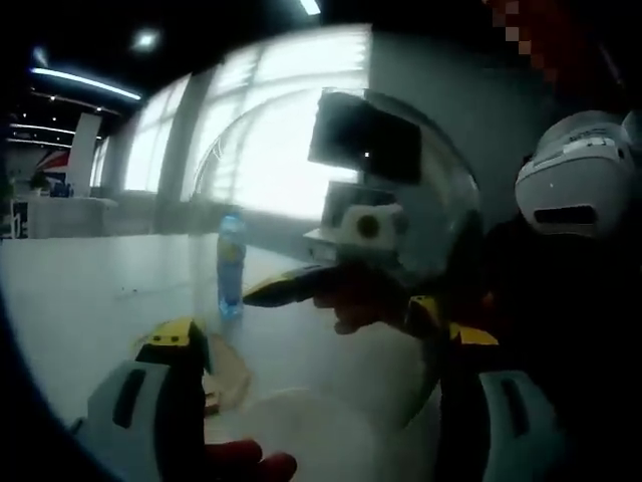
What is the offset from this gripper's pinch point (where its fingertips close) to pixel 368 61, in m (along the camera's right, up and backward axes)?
(0.315, 1.376, -1.071)

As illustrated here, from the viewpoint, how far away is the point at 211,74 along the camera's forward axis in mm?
1691

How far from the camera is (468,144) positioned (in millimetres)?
971

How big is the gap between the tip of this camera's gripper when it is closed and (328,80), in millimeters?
1704

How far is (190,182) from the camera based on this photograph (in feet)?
5.77

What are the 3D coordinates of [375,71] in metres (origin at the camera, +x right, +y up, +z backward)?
(0.351, 1.197, -1.183)

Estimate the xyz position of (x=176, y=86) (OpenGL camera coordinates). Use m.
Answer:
(-2.207, 2.169, -1.904)

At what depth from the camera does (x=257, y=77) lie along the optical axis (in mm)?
1503

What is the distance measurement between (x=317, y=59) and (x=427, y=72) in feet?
2.95

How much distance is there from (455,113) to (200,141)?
7.311ft

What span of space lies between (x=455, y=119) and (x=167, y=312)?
5.143 feet

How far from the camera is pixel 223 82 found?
1635 millimetres

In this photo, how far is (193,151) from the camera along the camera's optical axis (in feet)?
5.74

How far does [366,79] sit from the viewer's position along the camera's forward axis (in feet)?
3.97

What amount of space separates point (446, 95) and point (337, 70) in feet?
2.74

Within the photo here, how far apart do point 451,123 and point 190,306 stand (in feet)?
4.91

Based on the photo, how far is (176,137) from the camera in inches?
73.32

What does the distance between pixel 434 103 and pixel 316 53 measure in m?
1.10

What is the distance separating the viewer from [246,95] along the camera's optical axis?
1.54 meters

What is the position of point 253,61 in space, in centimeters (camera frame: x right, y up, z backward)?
(-75.5, 176.8, -151.9)
